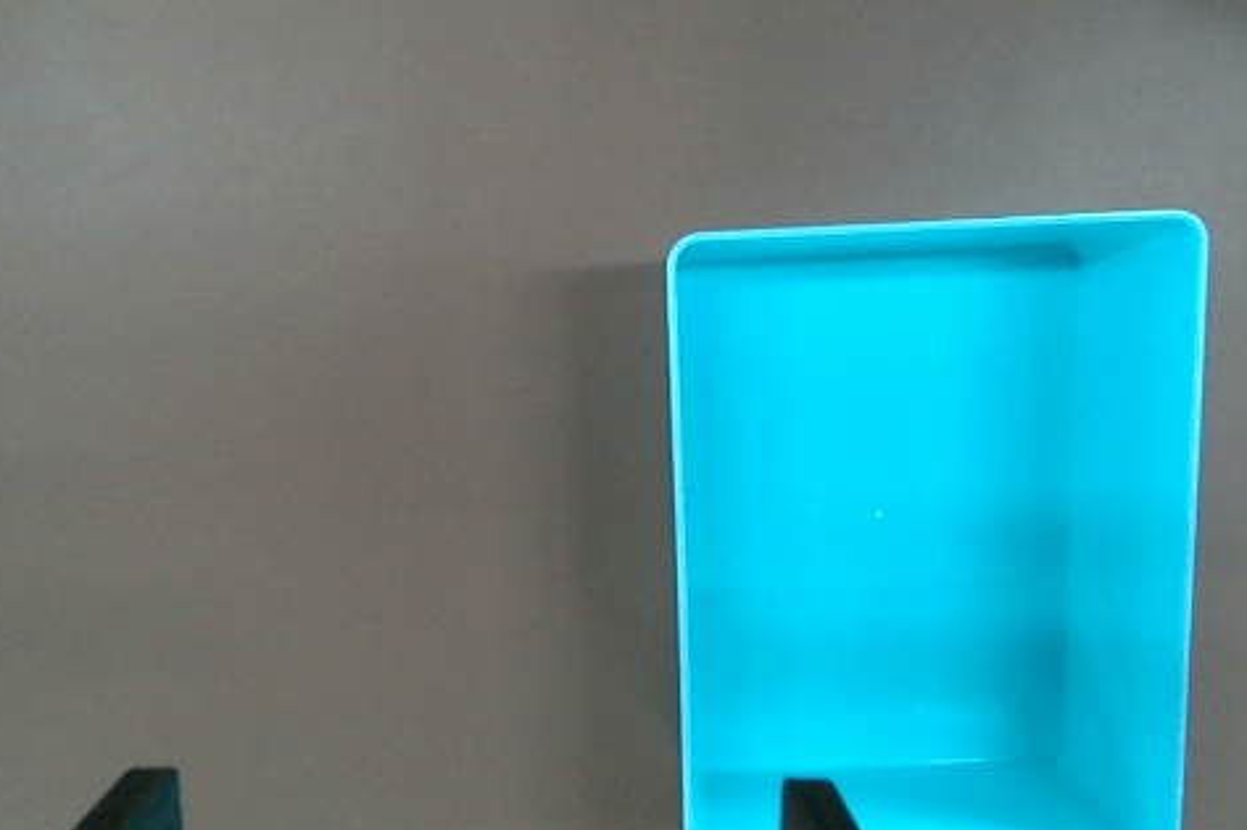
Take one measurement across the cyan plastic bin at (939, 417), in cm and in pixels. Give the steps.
Physical span ≈ 25.5 cm
Edges: (679, 558), (1193, 543)
Span in pixels = sqrt((1193 - 679)^2 + (558 - 543)^2) = 514 px
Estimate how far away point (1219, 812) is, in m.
0.599
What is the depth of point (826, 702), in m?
0.596
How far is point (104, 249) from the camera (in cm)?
56.8
